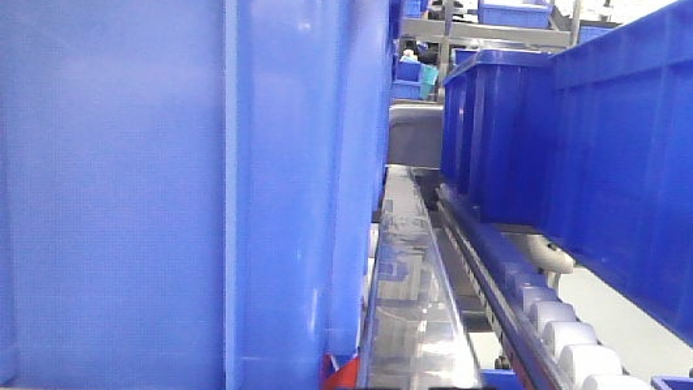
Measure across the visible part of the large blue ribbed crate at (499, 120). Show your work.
Real span ≈ 16.8 cm
Endpoints: (496, 221), (502, 51)
Span in the image = √((502 - 496)² + (221 - 51)²) = 170 px
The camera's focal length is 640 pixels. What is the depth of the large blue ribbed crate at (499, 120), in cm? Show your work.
Depth = focal length · real span / span in the image = 640 · 16.8 / 170 = 63.2 cm
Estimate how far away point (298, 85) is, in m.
0.198
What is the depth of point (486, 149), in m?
0.632
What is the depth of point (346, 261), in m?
0.227
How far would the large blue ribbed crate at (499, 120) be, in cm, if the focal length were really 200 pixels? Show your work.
Depth = focal length · real span / span in the image = 200 · 16.8 / 170 = 19.8 cm
